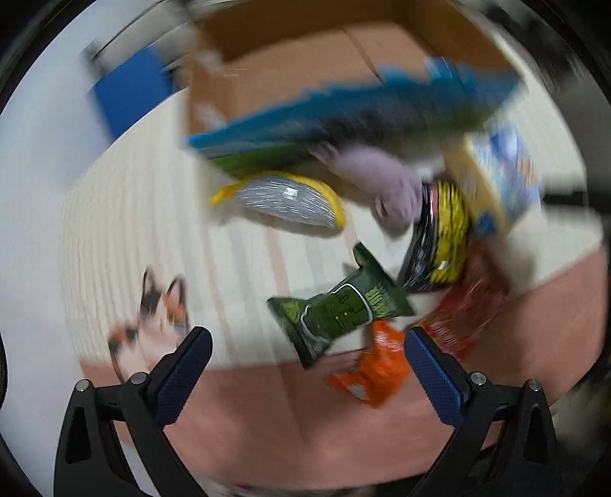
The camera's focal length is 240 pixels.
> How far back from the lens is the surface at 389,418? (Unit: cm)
about 17 cm
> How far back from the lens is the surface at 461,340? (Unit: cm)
about 15 cm
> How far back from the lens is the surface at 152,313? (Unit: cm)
about 21 cm
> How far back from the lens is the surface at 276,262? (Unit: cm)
about 19 cm
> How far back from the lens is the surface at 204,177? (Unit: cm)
about 21 cm
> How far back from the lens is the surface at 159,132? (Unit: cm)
about 23 cm
